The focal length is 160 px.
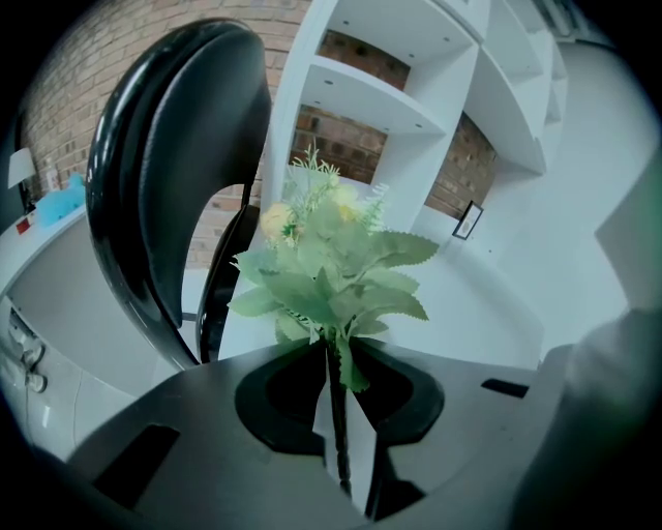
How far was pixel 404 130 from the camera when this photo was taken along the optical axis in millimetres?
278

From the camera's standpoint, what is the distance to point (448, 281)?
26.1cm

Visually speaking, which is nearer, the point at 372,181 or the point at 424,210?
the point at 372,181

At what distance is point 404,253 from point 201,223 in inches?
25.81

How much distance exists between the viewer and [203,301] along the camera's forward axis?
5.46 inches

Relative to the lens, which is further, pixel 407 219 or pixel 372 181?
pixel 372 181

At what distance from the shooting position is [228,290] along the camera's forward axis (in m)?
0.160

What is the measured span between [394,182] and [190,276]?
858mm

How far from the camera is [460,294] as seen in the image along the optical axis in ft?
0.772

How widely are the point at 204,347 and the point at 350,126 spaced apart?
605 mm

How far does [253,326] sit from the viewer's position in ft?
0.356

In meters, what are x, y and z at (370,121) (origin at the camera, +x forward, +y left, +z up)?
(0.295, -0.088, 0.343)

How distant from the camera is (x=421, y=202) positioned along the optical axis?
279 mm

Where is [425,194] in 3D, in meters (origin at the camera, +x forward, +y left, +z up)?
(0.268, -0.180, 0.138)

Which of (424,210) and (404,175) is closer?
(404,175)

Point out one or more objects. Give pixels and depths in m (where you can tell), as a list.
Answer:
- white table (472, 312): 0.203 m
- flowers (326, 273)

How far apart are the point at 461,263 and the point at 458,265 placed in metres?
0.044

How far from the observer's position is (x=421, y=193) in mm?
272
